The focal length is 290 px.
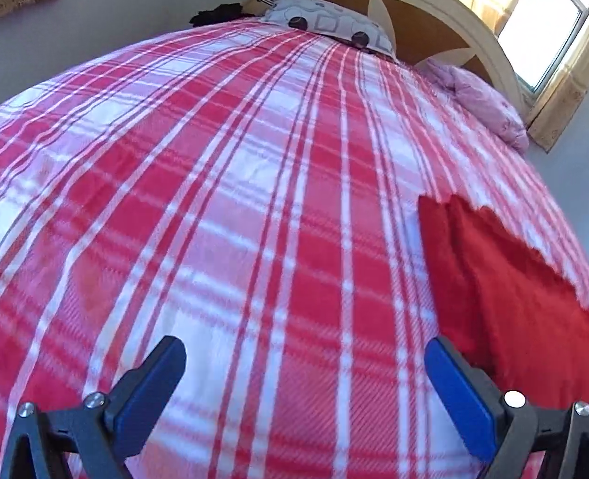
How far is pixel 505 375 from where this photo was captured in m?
0.15

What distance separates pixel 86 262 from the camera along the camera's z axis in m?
0.13

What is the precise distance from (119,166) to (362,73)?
2.303 feet

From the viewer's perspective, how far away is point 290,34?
770 mm

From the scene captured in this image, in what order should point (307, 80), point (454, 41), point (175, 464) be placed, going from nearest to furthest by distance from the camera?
1. point (175, 464)
2. point (307, 80)
3. point (454, 41)

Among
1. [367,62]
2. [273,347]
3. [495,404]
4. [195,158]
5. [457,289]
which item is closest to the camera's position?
[495,404]

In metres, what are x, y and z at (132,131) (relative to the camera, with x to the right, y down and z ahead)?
(-0.142, -0.097, 0.211)

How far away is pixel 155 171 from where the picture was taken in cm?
19.2

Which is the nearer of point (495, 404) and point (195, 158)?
point (495, 404)

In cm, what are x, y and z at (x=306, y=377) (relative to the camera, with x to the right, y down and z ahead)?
(0.6, 7.1, 13.6)

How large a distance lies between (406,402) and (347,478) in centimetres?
6.0

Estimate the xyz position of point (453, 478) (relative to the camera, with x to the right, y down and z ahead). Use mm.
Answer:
(99, 147, 110)

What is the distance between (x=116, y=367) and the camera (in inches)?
4.10

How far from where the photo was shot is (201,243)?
0.552ft

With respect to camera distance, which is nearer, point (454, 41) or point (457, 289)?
point (457, 289)

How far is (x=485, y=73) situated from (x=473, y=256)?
1681mm

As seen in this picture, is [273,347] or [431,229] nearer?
[273,347]

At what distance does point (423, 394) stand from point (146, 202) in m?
0.22

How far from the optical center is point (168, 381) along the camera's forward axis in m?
0.09

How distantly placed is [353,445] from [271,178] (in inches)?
7.86

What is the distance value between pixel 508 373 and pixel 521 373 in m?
0.03

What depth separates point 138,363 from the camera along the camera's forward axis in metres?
0.11

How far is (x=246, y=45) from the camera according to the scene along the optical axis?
50.3 cm
